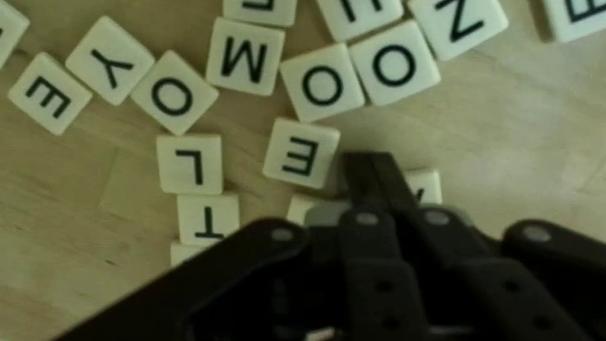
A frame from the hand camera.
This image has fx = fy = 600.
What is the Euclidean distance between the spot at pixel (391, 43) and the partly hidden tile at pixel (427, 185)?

4.5 centimetres

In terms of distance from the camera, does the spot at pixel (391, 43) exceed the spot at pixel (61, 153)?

no

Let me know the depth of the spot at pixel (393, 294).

9.8 centimetres

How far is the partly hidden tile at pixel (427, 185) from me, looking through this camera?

17.8 centimetres

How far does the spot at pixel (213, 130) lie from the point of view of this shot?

17.3 centimetres

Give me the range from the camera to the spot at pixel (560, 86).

16.4 centimetres

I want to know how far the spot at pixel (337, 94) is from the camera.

16.3 centimetres

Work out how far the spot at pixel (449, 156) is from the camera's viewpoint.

17.5 centimetres

